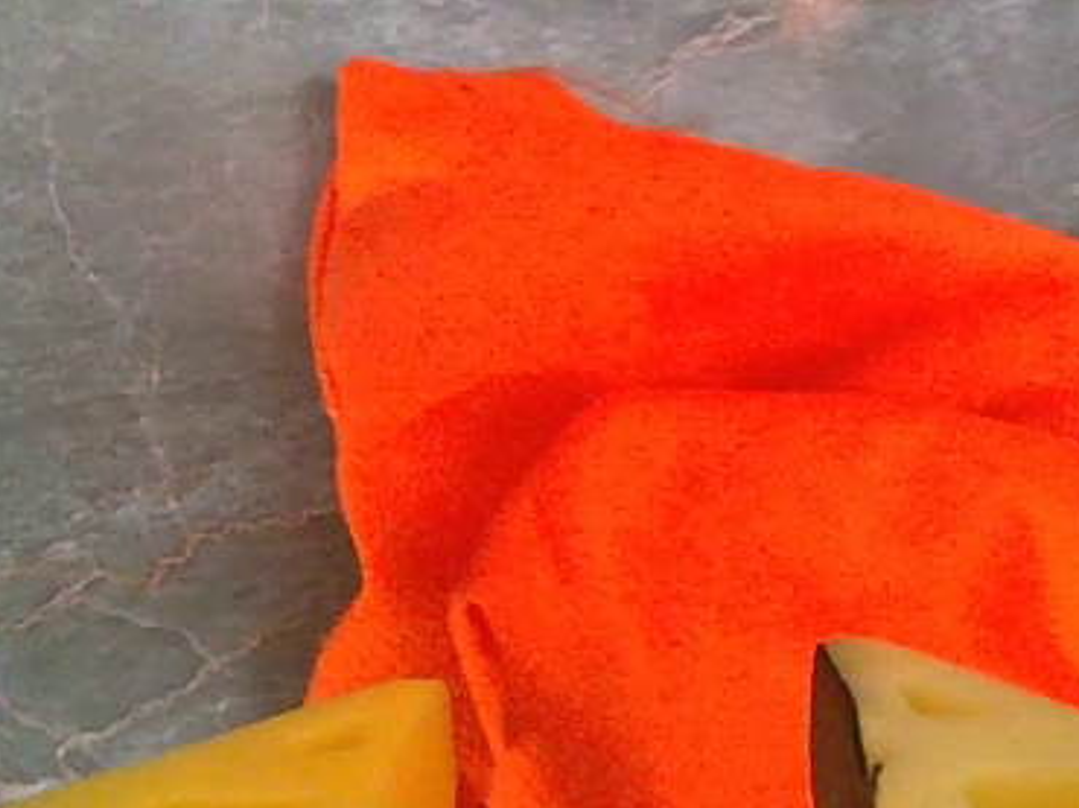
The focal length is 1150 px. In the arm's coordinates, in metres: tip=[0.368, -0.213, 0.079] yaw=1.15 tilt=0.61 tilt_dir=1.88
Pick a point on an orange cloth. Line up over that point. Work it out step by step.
Orange cloth: at (692, 409)
Going straight down, the gripper lands at: (536, 626)
Error right in the image ≈ 0.023 m
Error up in the image ≈ 0.018 m
Image right, in the arm's axes = (cos(yaw), sin(yaw)) = (cos(1.15), sin(1.15)) = (0.408, 0.913)
Image up, in the arm's axes = (-sin(yaw), cos(yaw)) = (-0.913, 0.408)
Move = error right × image right + error up × image up = 0.023 × (0.408, 0.913) + 0.018 × (-0.913, 0.408) = (-0.007, 0.028) m
Goal = tip + move = (0.368, -0.213) + (-0.007, 0.028) = (0.361, -0.185) m
Length of the move = √((-0.007)² + 0.028²) = 0.029 m
Already lined up (within 0.02 m)? 0.029 ≥ 0.02, so no
